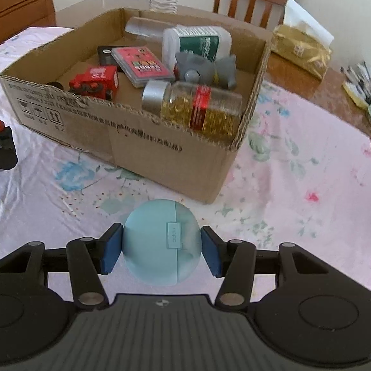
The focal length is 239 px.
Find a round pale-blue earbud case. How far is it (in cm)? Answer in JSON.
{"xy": [160, 243], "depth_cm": 12.8}
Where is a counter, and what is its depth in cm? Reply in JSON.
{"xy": [298, 154], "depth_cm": 25.3}
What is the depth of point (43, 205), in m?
0.202
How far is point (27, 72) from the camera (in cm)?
22.9
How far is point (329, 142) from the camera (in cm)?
27.0
